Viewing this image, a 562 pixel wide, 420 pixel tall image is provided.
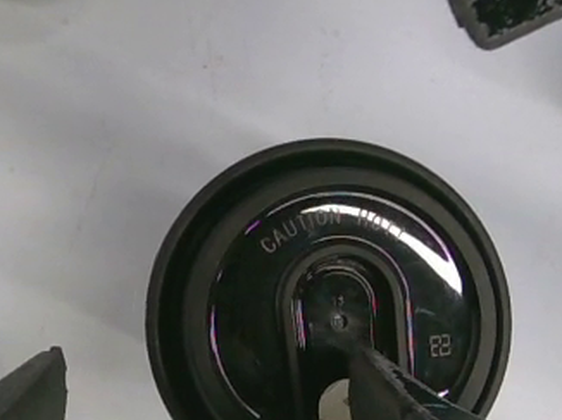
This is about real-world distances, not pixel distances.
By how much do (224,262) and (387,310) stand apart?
0.126ft

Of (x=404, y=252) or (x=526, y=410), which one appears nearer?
(x=404, y=252)

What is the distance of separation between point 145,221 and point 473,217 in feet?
0.433

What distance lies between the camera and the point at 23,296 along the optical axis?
24.3 cm

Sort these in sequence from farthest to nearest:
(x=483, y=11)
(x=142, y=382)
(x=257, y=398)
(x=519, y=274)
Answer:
1. (x=519, y=274)
2. (x=142, y=382)
3. (x=257, y=398)
4. (x=483, y=11)

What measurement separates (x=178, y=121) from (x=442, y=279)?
139 millimetres

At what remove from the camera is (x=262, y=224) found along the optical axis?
154 millimetres

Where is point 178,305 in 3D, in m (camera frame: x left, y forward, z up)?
(0.024, 0.156, -0.023)

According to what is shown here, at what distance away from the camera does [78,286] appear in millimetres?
247

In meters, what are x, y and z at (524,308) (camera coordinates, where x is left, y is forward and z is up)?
(-0.095, 0.270, -0.039)

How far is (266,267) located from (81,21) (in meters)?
0.157

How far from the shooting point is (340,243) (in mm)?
156

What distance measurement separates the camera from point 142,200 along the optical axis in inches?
10.05

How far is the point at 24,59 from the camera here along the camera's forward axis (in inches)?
10.10

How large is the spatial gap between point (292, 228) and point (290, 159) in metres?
0.019

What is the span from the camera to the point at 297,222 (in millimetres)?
155

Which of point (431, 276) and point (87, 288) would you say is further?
point (87, 288)

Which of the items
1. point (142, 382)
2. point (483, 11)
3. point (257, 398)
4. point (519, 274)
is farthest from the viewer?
point (519, 274)

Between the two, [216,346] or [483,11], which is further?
[216,346]

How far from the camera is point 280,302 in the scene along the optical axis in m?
0.151

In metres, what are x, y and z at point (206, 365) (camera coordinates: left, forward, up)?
(0.017, 0.149, -0.035)

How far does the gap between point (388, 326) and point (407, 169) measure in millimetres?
38

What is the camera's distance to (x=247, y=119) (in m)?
0.266
